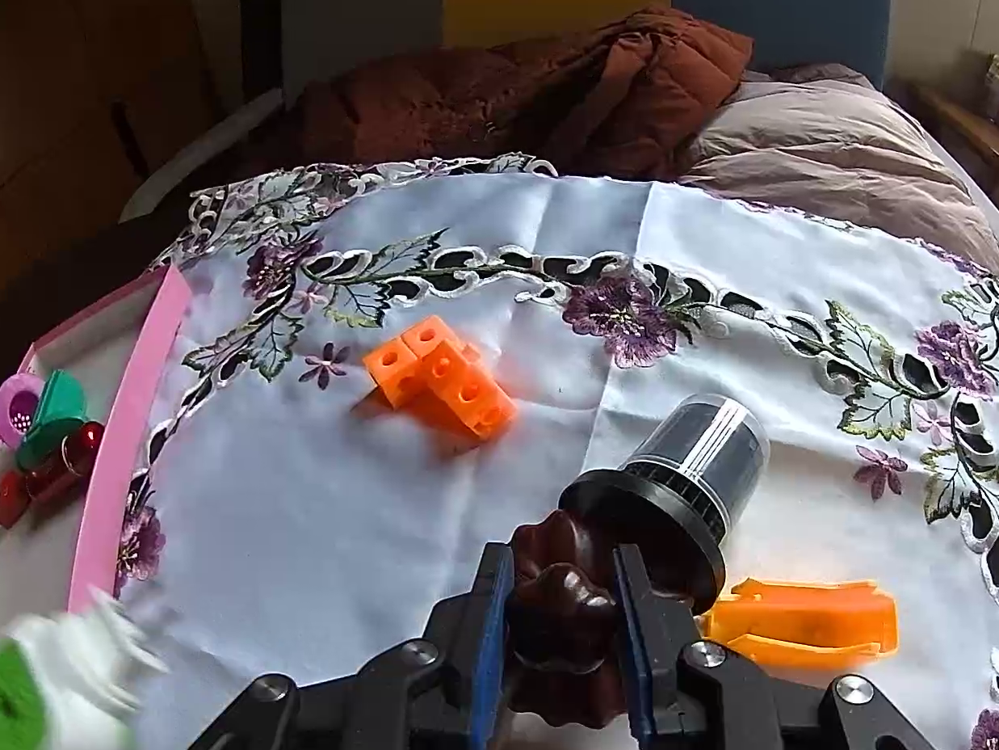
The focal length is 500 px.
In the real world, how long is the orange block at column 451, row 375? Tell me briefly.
Roughly 4.5 cm.
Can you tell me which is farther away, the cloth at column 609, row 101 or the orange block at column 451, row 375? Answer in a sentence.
The cloth, it's more distant.
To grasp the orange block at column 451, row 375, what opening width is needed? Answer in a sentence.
It's about 2.0 cm across.
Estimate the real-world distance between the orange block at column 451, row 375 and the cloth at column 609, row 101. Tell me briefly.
Straight line: 42.4 cm.
